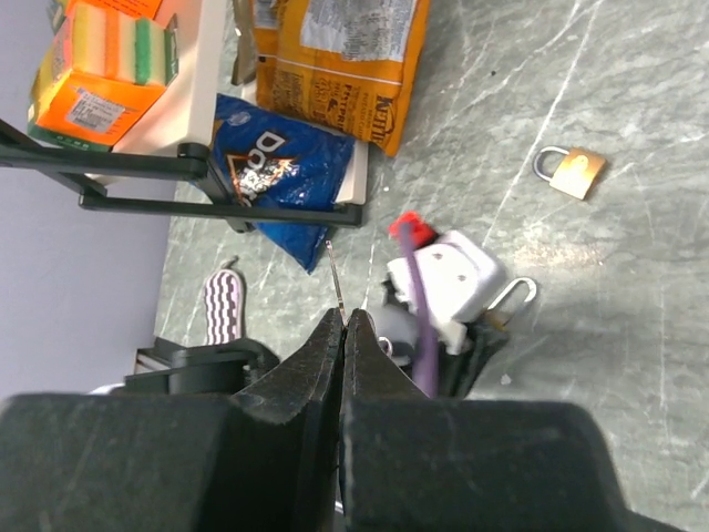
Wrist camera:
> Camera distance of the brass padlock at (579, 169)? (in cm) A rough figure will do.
36 cm.
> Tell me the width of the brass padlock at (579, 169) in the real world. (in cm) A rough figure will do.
4 cm.
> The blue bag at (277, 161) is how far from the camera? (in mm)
516 mm.
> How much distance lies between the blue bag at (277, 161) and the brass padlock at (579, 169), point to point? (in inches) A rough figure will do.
13 in.
